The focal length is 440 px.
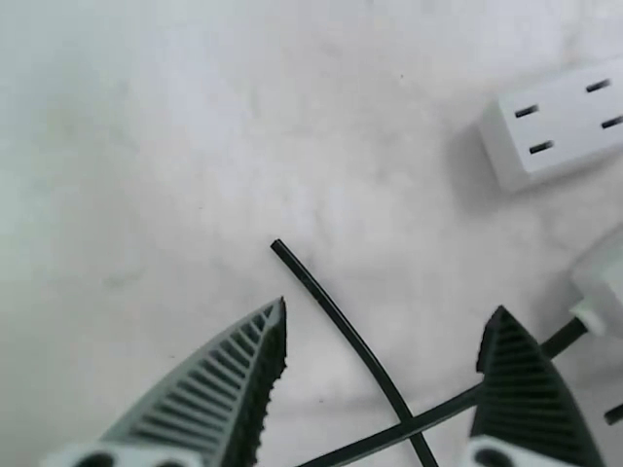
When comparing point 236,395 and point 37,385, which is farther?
point 37,385

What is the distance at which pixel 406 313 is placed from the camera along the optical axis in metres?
0.16

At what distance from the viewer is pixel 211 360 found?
0.324 feet

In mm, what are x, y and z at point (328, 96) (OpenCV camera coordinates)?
(6, -50, 161)

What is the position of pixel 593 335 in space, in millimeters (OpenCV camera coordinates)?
(99, 36, 155)

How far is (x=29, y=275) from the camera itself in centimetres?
16.8

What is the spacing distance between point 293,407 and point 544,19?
0.17 meters

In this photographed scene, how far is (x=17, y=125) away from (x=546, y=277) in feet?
0.68

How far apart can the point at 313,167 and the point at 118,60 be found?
0.09m

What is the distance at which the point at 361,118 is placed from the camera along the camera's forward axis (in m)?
0.16

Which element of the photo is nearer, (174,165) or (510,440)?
(510,440)

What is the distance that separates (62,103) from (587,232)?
0.653ft

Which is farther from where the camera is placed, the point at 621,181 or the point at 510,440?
the point at 621,181

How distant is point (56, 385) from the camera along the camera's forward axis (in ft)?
0.54

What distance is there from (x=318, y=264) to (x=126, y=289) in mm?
72

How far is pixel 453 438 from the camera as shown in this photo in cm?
15.8

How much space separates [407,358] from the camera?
0.513 feet

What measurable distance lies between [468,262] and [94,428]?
0.489ft

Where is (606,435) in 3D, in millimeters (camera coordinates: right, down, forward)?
(104, 71, 153)

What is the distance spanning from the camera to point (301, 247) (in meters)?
0.15

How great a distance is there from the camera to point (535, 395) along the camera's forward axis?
90mm
